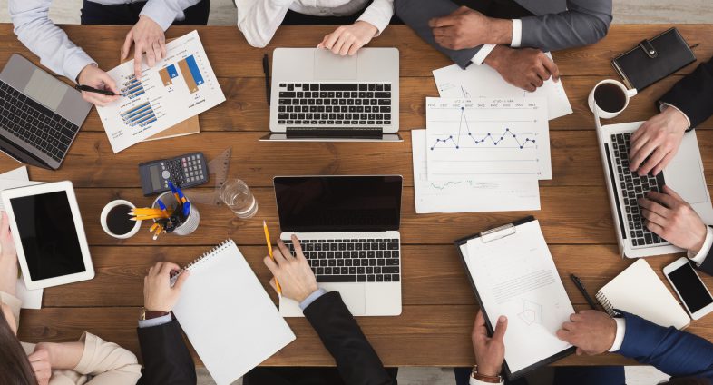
Input: real length of the white notepad near (643, 297)? Use feet. Format: JSON
Output: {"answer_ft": 0.7}
Input: real length of the line graph printout near (487, 139)? Use feet. Format: JSON
Output: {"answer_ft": 1.0}
Input: real length of the document on clipboard near (519, 291)? Use feet. Format: JSON
Output: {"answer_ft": 1.1}
Input: real length of the laptop keyboard near (352, 260)? Use feet. Format: JSON
Output: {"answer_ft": 0.8}
Input: real length of the clipboard near (488, 326)? Use feet. Format: JSON
Output: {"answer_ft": 1.1}
Input: For a two-finger grasp, how wide is the document on clipboard near (519, 291)? Use feet. Format: JSON
Output: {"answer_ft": 0.6}
